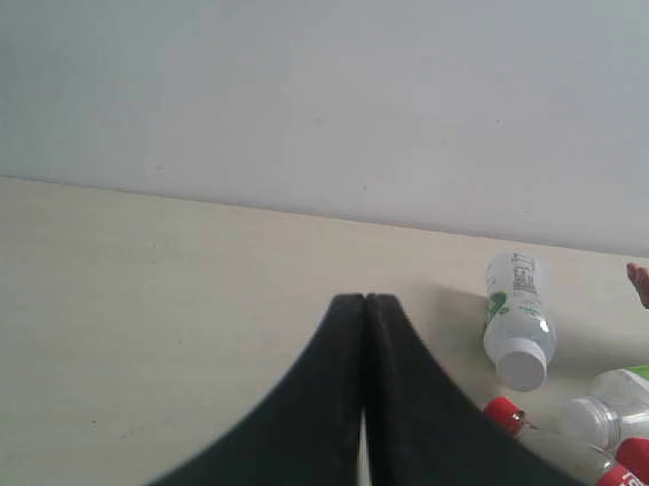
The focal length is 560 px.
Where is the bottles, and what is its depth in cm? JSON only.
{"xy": [517, 320], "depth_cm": 46.9}
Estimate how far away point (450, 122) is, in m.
0.715
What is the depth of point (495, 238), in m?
0.801
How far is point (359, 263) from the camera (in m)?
0.634
